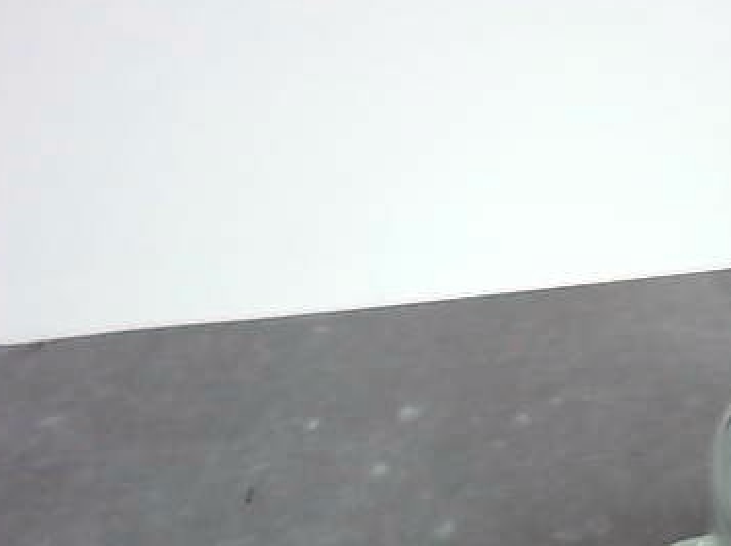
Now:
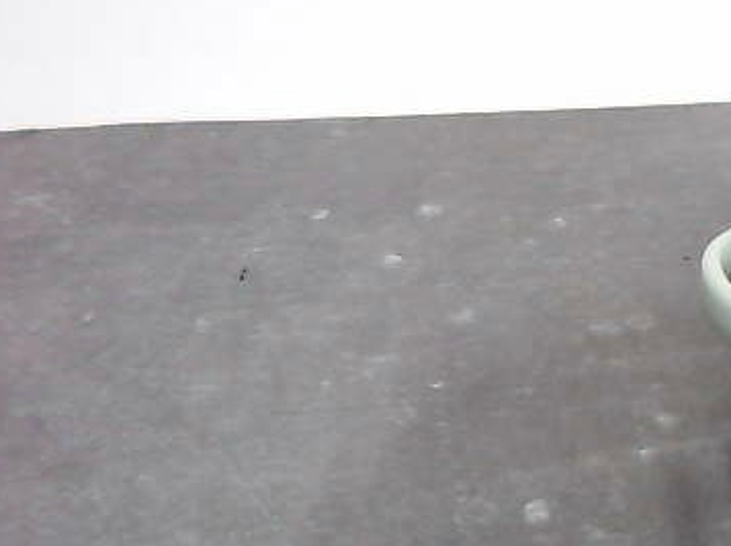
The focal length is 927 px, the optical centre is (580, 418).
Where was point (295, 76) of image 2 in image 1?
[280, 279]
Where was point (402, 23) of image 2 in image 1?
[374, 229]
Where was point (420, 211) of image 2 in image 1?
[401, 415]
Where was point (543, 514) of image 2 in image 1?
out of view
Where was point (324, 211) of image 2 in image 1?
[316, 421]
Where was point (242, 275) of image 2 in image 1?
[248, 496]
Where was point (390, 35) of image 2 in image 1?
[364, 239]
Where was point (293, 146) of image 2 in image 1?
[282, 346]
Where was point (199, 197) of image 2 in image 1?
[202, 410]
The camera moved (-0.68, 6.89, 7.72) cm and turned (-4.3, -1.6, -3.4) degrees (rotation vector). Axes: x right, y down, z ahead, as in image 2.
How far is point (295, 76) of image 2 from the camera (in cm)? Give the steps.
Same point in image 1: (280, 279)
Lens distortion: small
With the camera's turn undone = (280, 279) rotated by (4.3, 1.6, 3.4) degrees = (315, 191)
Parallax in y = 191 − 76 = 115 px
Pixels from centre = 191 − 418 = -227 px
Depth = (focal length × move down − pixels from centre × move ahead) / parallax = (927 × 6.89 − (-227) × 7.72) / 115 = (6387.03 − (-1752.44)) / 115 = 8139.47 / 115 = 70.8 cm
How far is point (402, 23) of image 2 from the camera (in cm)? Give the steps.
Same point in image 1: (374, 229)
Lens distortion: small
With the camera's turn undone = (374, 229) rotated by (4.3, 1.6, 3.4) degrees = (411, 145)
Parallax in y = 145 − 23 = 122 px
Pixels from centre = 145 − 418 = -273 px
Depth = (focal length × move down − pixels from centre × move ahead) / parallax = (927 × 6.89 − (-273) × 7.72) / 122 = (6387.03 − (-2107.56)) / 122 = 8494.59 / 122 = 69.6 cm
